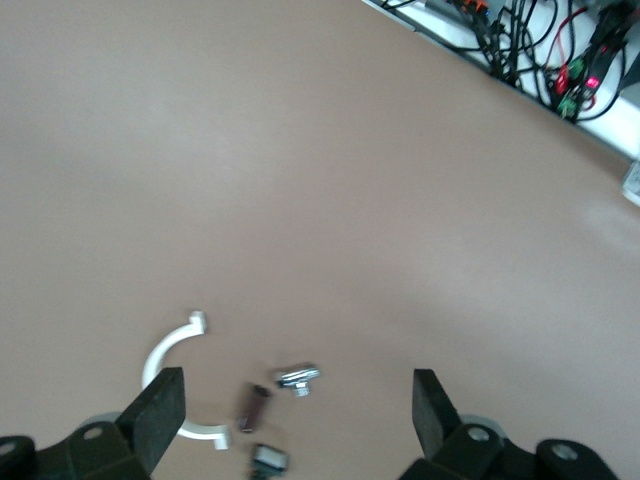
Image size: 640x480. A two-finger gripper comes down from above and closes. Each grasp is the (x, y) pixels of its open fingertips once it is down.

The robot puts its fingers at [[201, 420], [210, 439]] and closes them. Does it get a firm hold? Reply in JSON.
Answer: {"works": true}

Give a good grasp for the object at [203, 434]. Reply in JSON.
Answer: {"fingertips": [[180, 424], [237, 442]]}

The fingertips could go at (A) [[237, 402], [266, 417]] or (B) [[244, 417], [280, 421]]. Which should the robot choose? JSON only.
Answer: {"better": "A", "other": "finger_hits_object"}

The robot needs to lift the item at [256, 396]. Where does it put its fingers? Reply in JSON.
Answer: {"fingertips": [[238, 400], [267, 412]]}

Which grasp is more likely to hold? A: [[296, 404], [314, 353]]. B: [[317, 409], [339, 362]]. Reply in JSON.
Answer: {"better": "A", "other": "misses"}

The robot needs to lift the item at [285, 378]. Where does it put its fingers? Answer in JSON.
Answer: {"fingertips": [[292, 402], [310, 353]]}

